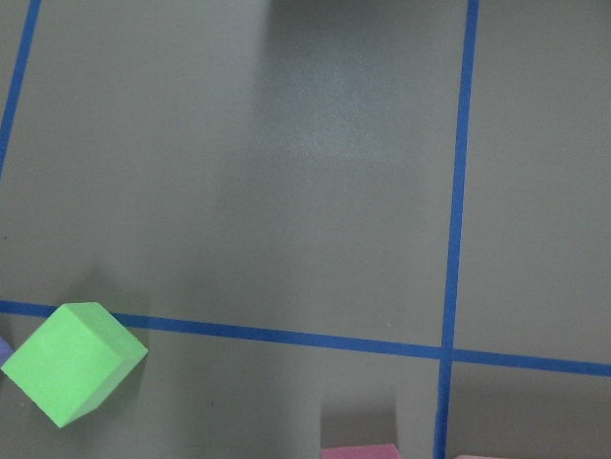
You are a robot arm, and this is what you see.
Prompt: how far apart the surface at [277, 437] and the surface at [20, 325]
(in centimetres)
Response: Best guess: 23.1 cm.

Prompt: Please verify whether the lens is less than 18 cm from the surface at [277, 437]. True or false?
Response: False.

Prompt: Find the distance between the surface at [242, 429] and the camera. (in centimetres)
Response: Roughly 36.7 cm.

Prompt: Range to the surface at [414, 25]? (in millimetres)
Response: Its depth is about 415 mm.

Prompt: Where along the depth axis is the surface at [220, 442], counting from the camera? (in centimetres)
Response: 36.5 cm from the camera.

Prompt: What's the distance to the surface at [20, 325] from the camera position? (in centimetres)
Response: Its depth is about 37.7 cm.

